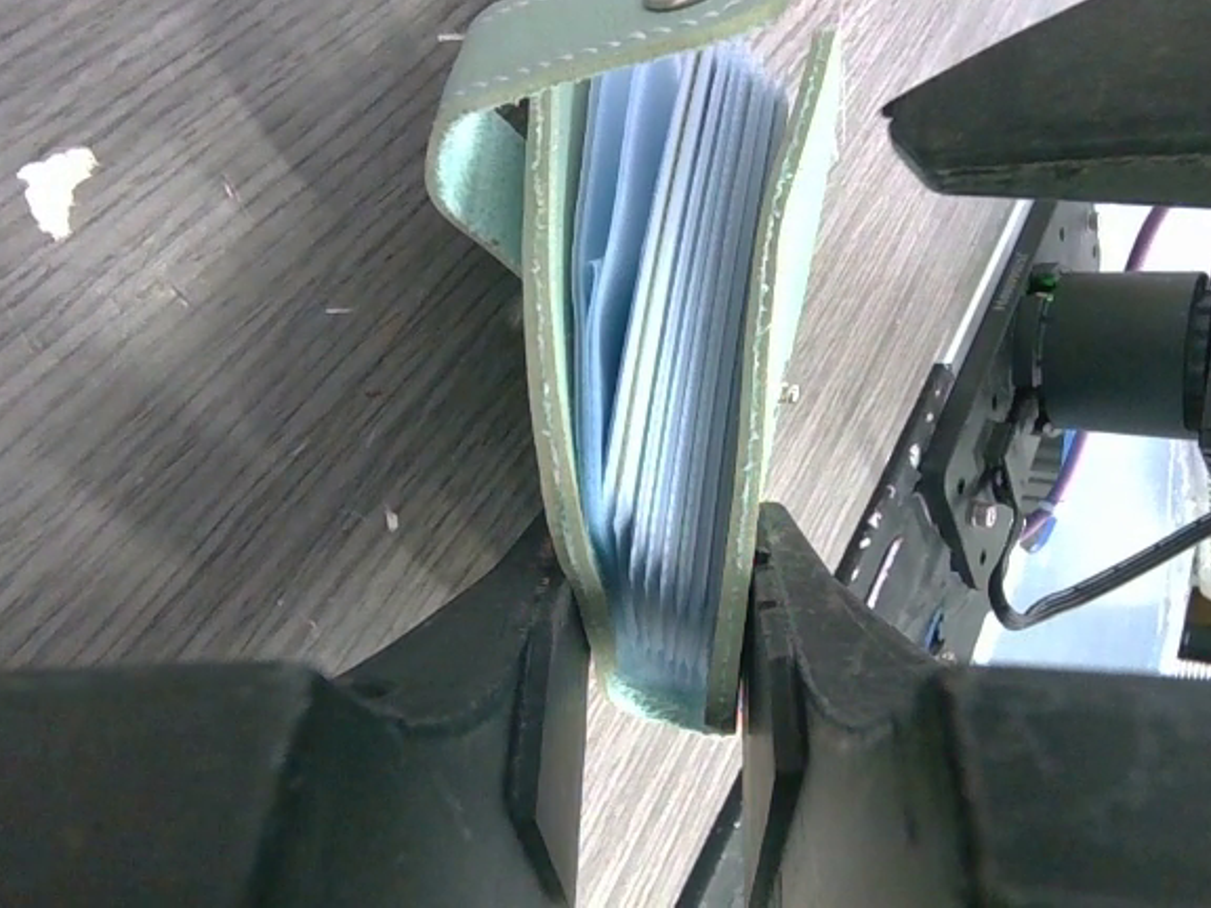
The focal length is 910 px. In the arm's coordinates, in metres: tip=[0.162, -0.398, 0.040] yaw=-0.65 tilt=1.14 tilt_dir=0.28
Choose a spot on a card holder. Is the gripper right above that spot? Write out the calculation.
Card holder: pixel (644, 204)
Spot straight below the gripper: (543, 502)
Error right in the picture ~ -0.030 m, after correcting for the viewing angle (in raw pixels, the point is right of the landing spot)
Error up in the picture ~ 0.045 m
Picture right, in the arm's axes = (cos(yaw), sin(yaw)) = (cos(-0.65), sin(-0.65)) = (0.796, -0.605)
Picture up, in the arm's axes = (-sin(yaw), cos(yaw)) = (0.605, 0.796)
Move = error right * picture right + error up * picture up = -0.030 * (0.796, -0.605) + 0.045 * (0.605, 0.796) = (0.003, 0.054) m
Target = tip + move = (0.162, -0.398) + (0.003, 0.054) = (0.165, -0.344) m
Distance to move = sqrt(0.003**2 + 0.054**2) = 0.054 m
Lined up (within 0.02 m)? 0.054 >= 0.02, so no
